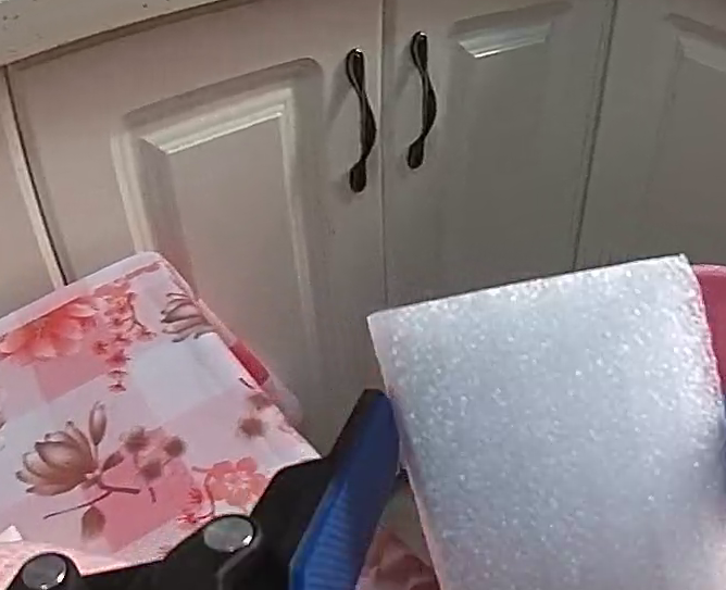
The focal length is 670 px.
farther from camera: the floral worktop near (51,380) or the white foam block near (572,501)?

floral worktop

please estimate depth for the spot at pixel (253,551)
(in inches)

3.3

How far from the camera would you say the spot at pixel (128,472) is? (in inches)

13.0

From the camera, how far is the spot at pixel (390,242)? (in inches)

26.0

Give the depth of the spot at pixel (129,534) relative to the camera. (in inches)

11.9

